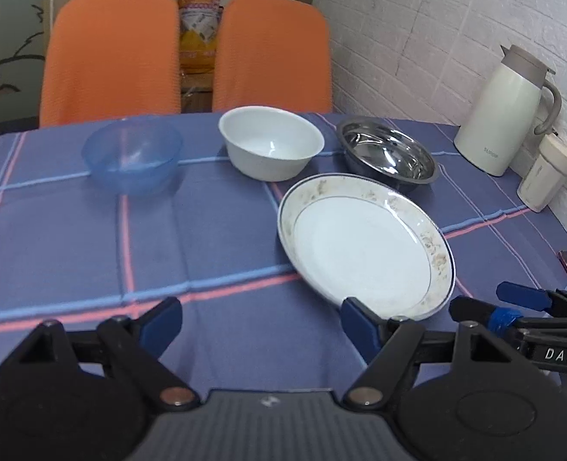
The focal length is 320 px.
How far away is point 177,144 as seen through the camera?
11.58 inches

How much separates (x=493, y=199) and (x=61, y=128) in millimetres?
661

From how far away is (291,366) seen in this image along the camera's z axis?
8.08 inches

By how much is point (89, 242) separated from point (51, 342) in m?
0.18

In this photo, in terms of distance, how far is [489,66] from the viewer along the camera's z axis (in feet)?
1.84

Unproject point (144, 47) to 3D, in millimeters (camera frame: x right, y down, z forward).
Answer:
(-331, -437, 623)

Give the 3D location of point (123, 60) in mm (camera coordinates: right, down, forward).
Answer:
(-383, -407, 623)

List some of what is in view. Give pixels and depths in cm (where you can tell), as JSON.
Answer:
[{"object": "clear blue plastic bowl", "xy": [133, 154]}, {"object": "small cream canister", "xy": [547, 173], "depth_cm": 42.9}, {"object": "white bowl", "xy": [271, 141], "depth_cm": 37.5}, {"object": "cream thermos jug", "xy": [509, 110], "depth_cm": 44.8}, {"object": "steel bowl", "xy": [388, 154], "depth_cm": 41.2}]

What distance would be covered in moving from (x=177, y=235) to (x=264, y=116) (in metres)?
0.19

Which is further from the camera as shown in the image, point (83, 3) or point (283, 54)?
point (283, 54)

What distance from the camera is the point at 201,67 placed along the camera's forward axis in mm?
1039

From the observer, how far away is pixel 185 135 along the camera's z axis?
36.9 cm

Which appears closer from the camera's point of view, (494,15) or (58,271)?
(58,271)

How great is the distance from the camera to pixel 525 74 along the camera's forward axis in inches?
15.71

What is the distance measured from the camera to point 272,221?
0.30m

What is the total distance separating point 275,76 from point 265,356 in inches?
32.33

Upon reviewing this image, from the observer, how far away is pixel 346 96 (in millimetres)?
1059
